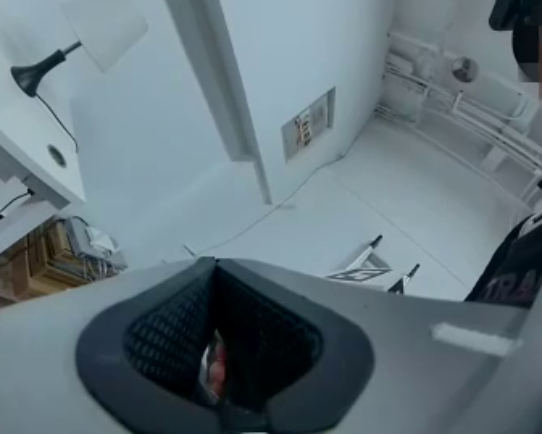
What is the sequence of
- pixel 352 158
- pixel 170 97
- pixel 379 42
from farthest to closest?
pixel 352 158
pixel 379 42
pixel 170 97

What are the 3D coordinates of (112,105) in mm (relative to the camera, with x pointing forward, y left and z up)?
(791, 652, 436)

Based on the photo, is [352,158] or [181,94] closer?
[181,94]

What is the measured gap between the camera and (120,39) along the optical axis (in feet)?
1.298

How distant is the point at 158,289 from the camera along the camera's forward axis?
3.30 inches

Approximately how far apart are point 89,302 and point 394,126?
2.953 m

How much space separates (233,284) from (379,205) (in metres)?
2.326

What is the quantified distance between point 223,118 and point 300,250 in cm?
125.0

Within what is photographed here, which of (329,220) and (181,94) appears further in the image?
(329,220)

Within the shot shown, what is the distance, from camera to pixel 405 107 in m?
2.189

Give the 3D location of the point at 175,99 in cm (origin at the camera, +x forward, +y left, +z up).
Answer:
(97.9, 43.8, 53.8)

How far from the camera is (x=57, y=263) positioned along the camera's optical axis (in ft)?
2.849

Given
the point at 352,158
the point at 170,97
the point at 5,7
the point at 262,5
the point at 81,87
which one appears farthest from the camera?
the point at 352,158

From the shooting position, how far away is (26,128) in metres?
0.305

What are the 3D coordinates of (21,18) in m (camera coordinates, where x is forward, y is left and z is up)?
(0.332, 0.769, 0.576)

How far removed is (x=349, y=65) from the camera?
1550 mm

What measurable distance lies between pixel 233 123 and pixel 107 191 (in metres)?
0.816

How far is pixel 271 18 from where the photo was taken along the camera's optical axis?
860mm

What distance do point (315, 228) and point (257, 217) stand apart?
49.9 cm

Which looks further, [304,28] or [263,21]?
[304,28]

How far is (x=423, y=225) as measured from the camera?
6.904ft

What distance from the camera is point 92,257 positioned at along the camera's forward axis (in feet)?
3.327

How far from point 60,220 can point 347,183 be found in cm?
222.9
